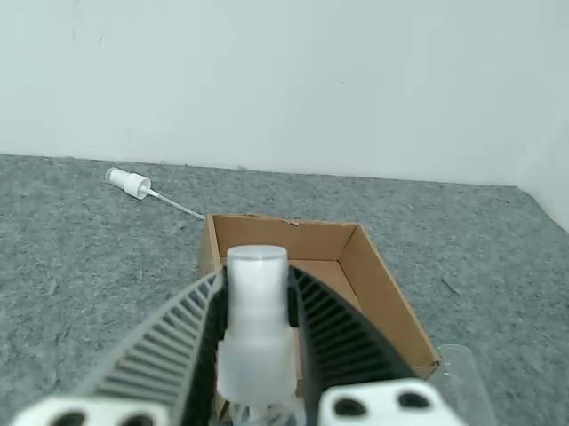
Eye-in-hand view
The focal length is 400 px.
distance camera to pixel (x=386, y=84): 62.2 cm
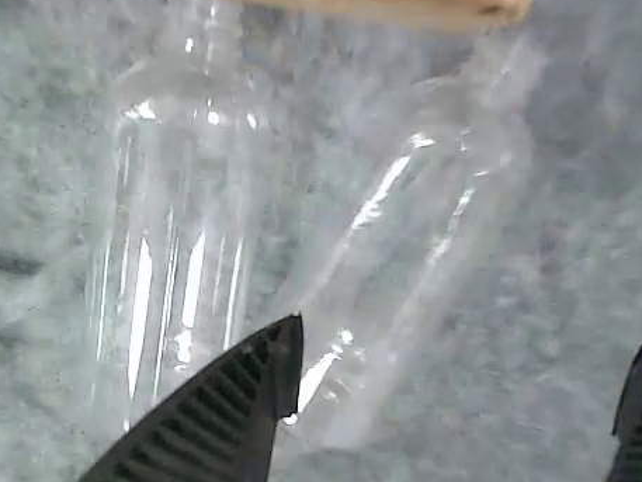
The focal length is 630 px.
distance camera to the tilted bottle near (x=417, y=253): 18.9 cm
